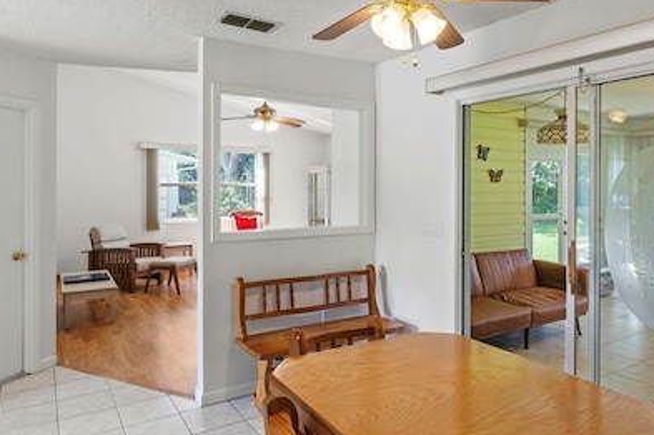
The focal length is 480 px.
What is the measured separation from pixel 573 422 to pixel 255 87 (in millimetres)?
2750

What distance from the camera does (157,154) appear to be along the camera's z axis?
8190 mm

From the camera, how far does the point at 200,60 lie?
320cm

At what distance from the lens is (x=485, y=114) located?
11.0 ft

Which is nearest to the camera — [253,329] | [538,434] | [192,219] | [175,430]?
[538,434]

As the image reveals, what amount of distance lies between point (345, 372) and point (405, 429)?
17.6 inches

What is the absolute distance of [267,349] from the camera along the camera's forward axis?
308cm

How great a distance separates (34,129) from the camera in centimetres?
376

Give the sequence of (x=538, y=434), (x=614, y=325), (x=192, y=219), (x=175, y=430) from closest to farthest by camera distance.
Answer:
(x=538, y=434)
(x=614, y=325)
(x=175, y=430)
(x=192, y=219)

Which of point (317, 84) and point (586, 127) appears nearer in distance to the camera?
point (586, 127)

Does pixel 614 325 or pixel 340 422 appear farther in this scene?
pixel 614 325

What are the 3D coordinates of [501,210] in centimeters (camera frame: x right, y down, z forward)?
(137, -6, 369)

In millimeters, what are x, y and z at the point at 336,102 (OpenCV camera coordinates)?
(86, -884, 3655)

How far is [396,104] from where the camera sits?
11.9ft

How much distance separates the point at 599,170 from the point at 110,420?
3155 millimetres

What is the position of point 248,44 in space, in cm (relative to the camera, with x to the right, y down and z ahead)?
(-53, -119, 329)

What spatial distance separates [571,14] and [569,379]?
1.80m

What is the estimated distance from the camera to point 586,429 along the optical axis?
1332mm

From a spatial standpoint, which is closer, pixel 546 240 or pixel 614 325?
pixel 614 325

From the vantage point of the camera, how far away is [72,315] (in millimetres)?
5295

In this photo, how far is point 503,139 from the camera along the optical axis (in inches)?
139

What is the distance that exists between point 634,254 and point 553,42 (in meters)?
1.16

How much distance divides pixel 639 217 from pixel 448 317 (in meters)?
1.42
